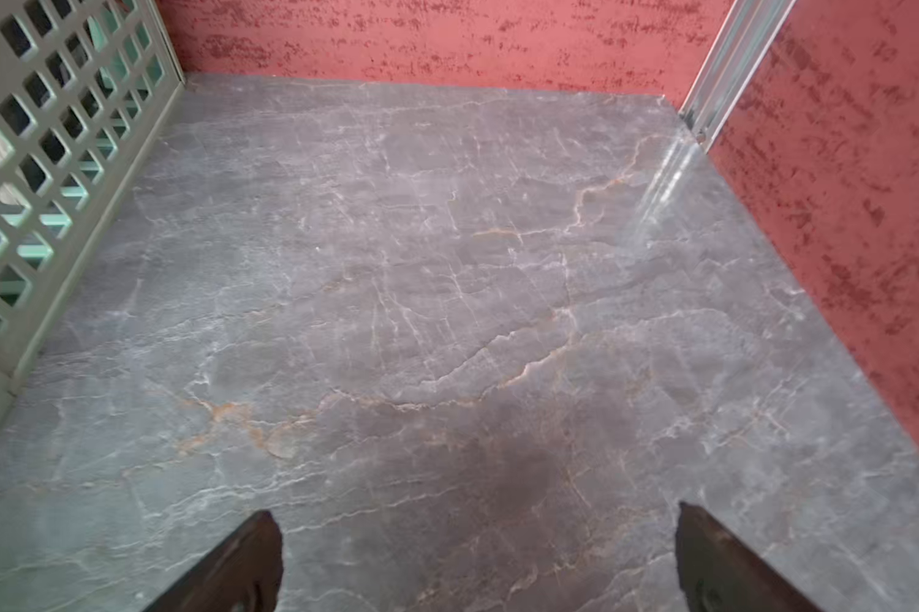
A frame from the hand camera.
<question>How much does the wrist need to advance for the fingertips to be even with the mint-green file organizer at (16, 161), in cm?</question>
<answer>~13.0 cm</answer>
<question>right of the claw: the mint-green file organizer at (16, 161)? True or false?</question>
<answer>False</answer>
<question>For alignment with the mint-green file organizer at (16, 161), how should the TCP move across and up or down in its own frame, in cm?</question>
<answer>Left by 20.9 cm / up by 5.7 cm</answer>
